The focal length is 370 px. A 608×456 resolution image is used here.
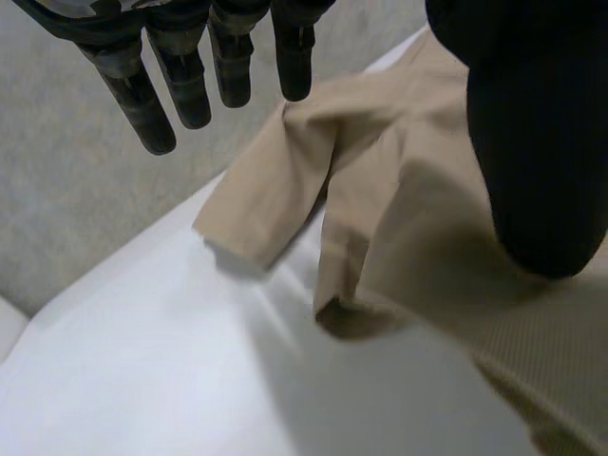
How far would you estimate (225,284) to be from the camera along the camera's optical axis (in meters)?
0.301

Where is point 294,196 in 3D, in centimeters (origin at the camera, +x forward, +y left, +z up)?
(30.3, 0.9, 2.8)

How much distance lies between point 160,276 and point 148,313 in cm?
6.3

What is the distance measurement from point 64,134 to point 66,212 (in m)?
0.124

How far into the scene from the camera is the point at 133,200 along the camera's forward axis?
0.636m

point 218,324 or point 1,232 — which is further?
point 1,232

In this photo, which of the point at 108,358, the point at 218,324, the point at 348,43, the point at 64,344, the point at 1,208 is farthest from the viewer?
the point at 348,43

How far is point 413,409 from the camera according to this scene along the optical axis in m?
0.147

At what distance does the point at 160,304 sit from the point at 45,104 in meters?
0.425

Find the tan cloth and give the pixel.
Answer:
(399, 190)

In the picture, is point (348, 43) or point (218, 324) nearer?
point (218, 324)

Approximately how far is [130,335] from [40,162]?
412 millimetres

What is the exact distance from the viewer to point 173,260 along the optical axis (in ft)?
1.341

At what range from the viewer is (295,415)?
170 millimetres

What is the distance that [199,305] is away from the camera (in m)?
0.296

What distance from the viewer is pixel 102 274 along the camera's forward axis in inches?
21.31

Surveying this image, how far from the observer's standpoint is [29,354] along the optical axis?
1.393 ft

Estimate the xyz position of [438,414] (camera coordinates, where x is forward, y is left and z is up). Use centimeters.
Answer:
(14.1, -5.1, -7.0)
